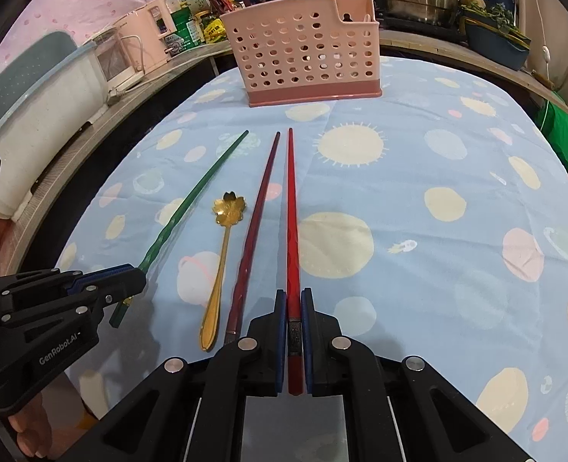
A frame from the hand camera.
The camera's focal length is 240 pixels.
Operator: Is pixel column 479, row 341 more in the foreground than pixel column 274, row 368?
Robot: No.
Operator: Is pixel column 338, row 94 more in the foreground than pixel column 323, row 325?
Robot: No.
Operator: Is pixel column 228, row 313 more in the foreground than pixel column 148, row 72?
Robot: Yes.
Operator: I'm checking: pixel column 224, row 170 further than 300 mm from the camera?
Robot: No.
